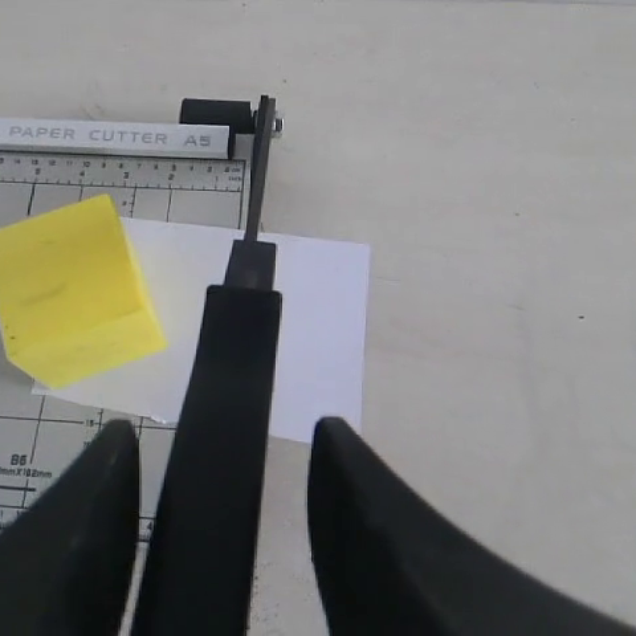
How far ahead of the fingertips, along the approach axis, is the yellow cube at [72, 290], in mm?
Approximately 159 millimetres
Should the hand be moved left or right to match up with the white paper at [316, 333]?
Right
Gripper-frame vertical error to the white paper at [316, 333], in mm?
Down: 64 millimetres
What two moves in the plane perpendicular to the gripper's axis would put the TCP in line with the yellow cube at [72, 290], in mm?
Left: 64 millimetres, down: 25 millimetres
